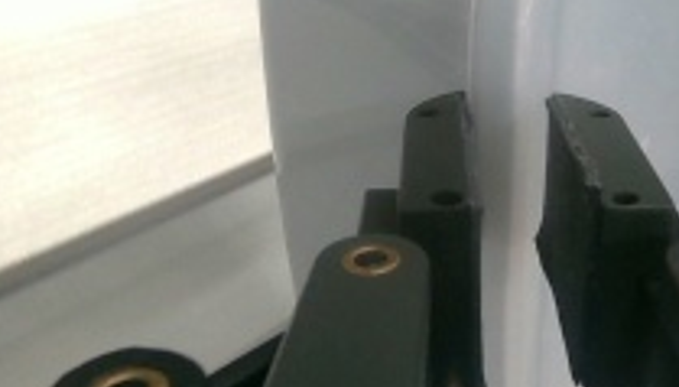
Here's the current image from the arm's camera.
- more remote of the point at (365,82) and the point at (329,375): point at (365,82)
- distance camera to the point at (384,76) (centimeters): 14.9
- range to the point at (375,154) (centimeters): 16.4
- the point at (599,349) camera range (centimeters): 8.3
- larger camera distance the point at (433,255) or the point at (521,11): point at (521,11)
